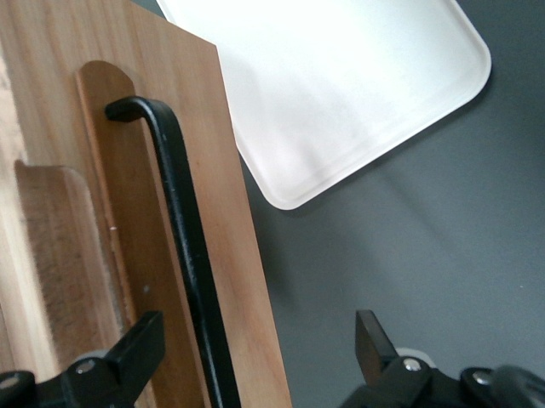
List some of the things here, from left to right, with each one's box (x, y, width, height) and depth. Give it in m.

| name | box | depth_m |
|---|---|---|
| wooden board with handle | [0, 0, 290, 408] | 0.129 |
| white plastic tray | [158, 0, 333, 209] | 0.370 |

